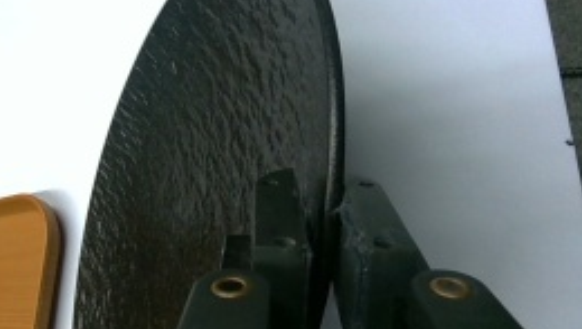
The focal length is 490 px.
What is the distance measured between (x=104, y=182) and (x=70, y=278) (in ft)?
0.23

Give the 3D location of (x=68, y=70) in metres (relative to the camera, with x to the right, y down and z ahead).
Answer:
(-0.145, -0.061, 0.313)

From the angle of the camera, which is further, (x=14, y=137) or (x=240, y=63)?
(x=14, y=137)

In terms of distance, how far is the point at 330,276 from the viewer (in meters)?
0.09

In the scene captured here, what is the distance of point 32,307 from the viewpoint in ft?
0.84

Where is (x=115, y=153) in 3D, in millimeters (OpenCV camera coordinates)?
(-81, -5, 223)

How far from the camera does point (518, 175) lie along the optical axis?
0.17 meters

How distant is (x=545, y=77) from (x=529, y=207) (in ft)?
0.15

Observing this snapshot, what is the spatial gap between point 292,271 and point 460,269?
107 mm

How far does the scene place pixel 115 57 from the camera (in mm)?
292

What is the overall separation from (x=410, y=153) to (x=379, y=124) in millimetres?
18

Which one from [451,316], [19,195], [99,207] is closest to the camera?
[451,316]

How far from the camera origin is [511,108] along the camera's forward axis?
17.5cm

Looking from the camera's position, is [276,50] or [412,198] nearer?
[276,50]

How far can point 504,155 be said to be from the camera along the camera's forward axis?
171 millimetres

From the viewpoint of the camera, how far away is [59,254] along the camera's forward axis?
264 mm

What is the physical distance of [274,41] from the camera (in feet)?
0.53

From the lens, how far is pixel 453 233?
0.17 m

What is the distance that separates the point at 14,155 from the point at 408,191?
0.860ft

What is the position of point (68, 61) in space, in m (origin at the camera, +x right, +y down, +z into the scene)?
(-0.147, -0.068, 0.317)

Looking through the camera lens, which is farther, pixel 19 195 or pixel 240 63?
pixel 19 195

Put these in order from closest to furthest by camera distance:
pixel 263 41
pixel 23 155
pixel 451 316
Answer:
pixel 451 316 < pixel 263 41 < pixel 23 155

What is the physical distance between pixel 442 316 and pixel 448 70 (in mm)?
142
